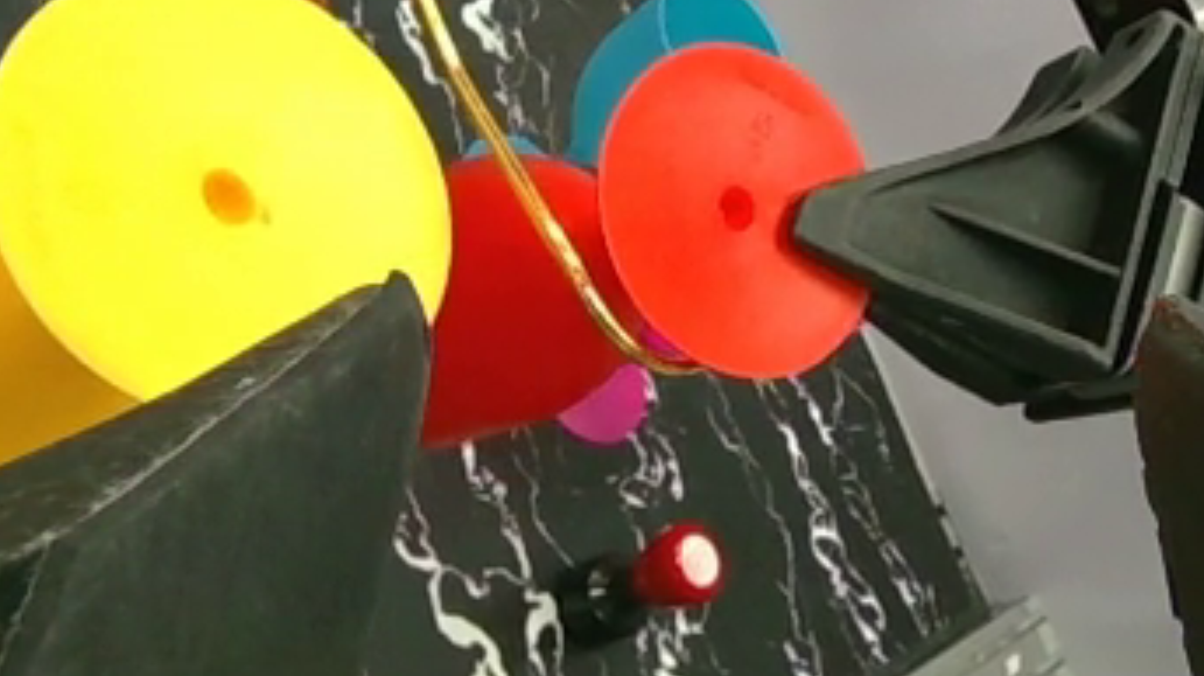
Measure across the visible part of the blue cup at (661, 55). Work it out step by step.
True span ≈ 10.3 cm
Edge pixels: (571, 111), (750, 2)
Span in pixels = √((750 − 571)² + (111 − 2)²) = 210 px
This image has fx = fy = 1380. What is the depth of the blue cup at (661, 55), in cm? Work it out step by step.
Depth = focal length × true span ÷ span in pixels = 1380 × 10.3 ÷ 210 = 67.7 cm
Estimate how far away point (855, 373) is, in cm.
88.9
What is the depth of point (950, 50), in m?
0.922
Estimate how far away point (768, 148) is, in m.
0.309
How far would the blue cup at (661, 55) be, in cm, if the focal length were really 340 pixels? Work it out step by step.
Depth = focal length × true span ÷ span in pixels = 340 × 10.3 ÷ 210 = 16.7 cm
